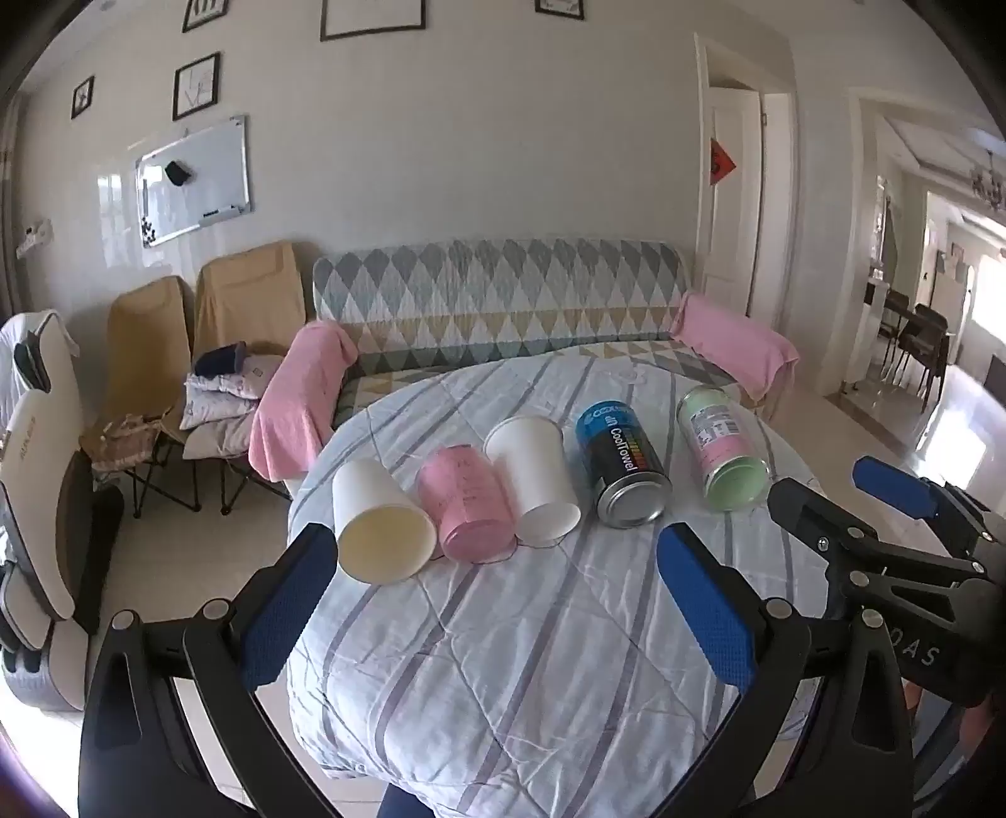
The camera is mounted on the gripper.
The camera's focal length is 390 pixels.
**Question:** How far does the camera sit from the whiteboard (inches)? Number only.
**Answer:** 37.6

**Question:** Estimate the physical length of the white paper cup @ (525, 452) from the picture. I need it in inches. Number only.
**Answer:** 4.1

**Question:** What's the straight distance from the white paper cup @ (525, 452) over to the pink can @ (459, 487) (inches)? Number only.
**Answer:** 2.4

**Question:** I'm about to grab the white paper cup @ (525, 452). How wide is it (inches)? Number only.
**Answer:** 2.0

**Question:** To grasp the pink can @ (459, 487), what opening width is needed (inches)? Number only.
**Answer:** 2.1

